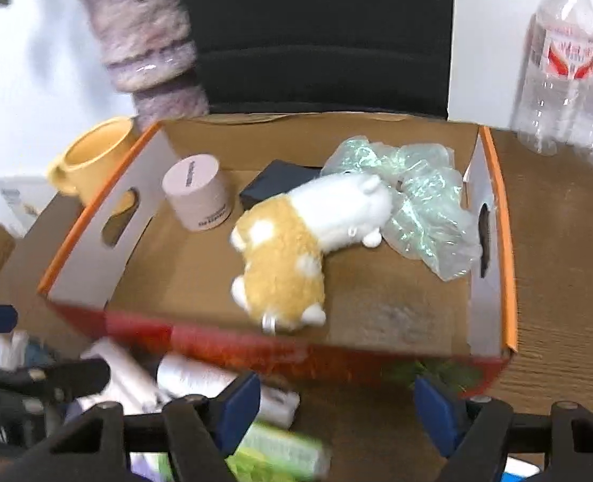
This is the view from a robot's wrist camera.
The spot at column 8, row 196 has a depth from the camera of 996 mm.
The camera sees the spot at column 494, row 441 at a depth of 65 mm.
Comparing the spot at column 273, row 346 with the spot at column 187, row 423, the object at greater depth is the spot at column 273, row 346.
